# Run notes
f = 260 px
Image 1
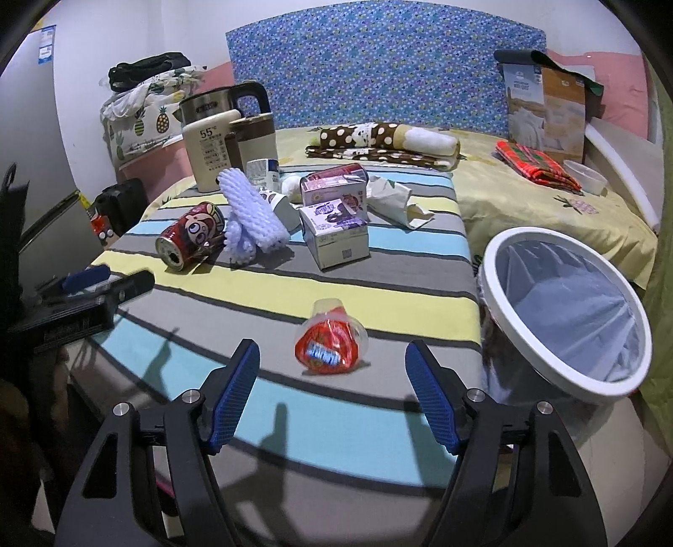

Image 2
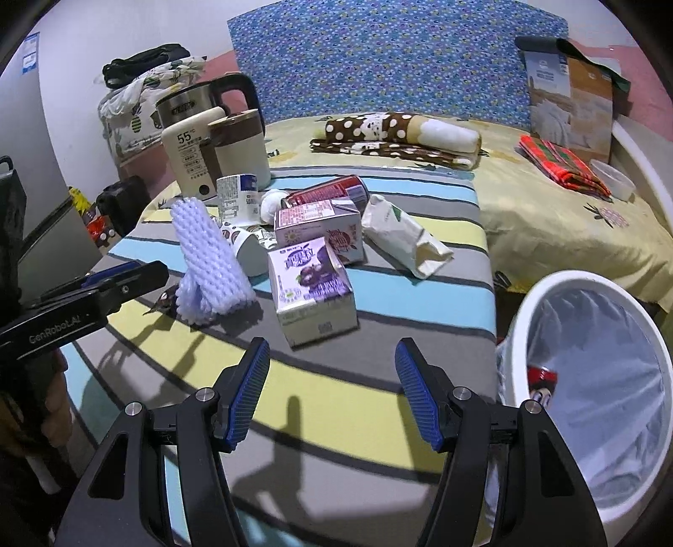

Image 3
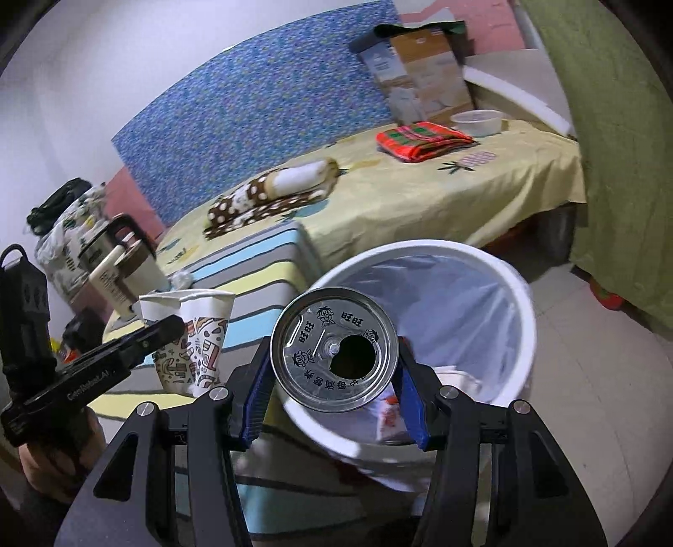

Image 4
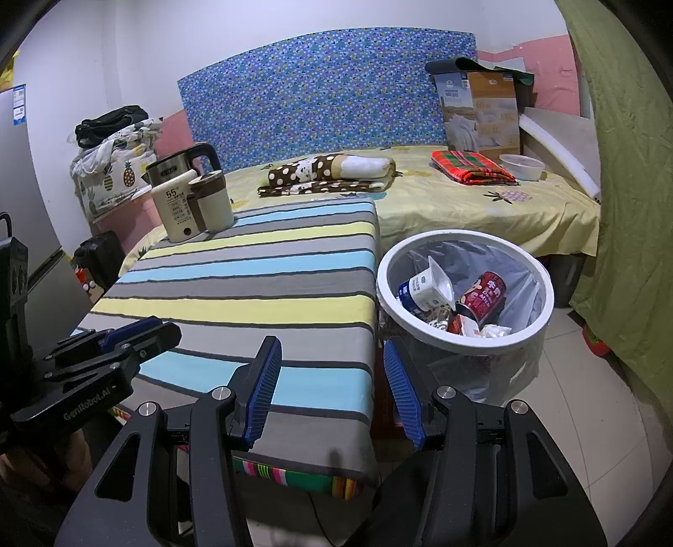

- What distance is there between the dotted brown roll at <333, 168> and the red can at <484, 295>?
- 72.1 centimeters
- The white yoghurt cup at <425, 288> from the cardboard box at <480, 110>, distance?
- 115.4 centimeters
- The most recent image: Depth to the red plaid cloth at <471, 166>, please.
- 82.1 centimeters
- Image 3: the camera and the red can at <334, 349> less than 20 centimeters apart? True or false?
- true
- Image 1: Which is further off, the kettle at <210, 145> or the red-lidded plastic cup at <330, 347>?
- the kettle
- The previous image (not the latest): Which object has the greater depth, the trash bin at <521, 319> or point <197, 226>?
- point <197, 226>
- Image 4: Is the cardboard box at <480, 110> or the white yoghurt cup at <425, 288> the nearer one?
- the white yoghurt cup
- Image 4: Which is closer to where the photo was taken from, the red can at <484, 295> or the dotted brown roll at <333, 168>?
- the red can
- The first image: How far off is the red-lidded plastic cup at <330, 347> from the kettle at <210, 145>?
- 46.8 centimeters
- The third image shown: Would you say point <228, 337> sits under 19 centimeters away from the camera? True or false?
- false
